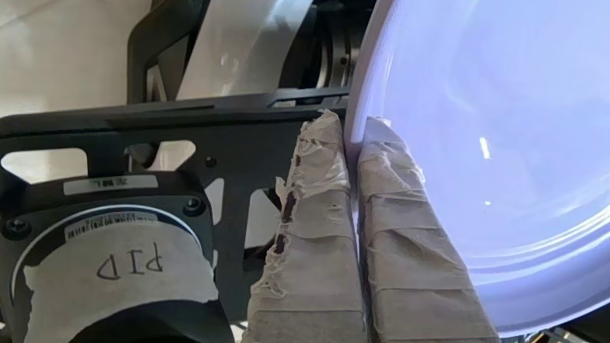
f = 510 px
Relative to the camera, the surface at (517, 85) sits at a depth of 16.4 cm.
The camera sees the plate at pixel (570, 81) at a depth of 17.1 cm.
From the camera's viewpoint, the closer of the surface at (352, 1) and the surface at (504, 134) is the surface at (504, 134).
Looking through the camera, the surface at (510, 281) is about 19.1 cm away.
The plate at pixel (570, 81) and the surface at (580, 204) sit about 5.4 cm from each other.
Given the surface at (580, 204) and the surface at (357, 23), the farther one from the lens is the surface at (357, 23).
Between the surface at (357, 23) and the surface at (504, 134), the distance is 32.6 cm.
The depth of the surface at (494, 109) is 16.6 cm.
